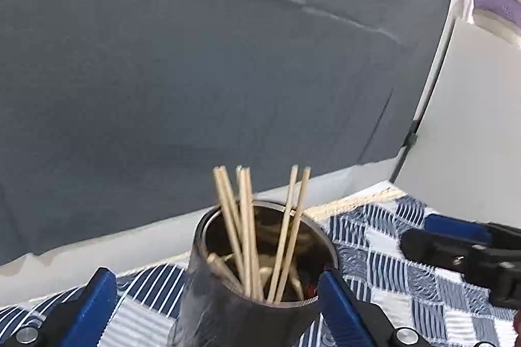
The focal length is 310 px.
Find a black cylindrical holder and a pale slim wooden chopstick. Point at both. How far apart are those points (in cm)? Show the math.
Black cylindrical holder: at (229, 340), depth ≈ 19.5 cm
Pale slim wooden chopstick: at (226, 200), depth ≈ 22.9 cm
Gap across the image ≈ 9.4 cm
Depth gap = 22.9 − 19.5 = 3.4 cm
Total distance = √(gap across the image² + depth gap²) = √(9.4² + 3.4²) = 10.0 cm
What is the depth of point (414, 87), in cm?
64.8
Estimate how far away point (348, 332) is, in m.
0.088
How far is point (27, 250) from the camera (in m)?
0.322
